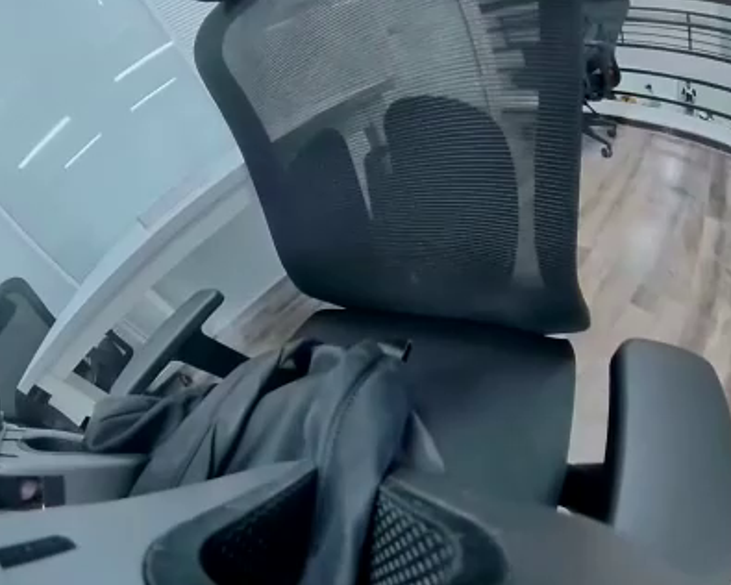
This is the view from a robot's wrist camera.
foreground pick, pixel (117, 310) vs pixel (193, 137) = pixel (117, 310)
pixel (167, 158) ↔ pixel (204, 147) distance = 18.0 cm
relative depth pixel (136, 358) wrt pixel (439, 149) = 6.8 cm
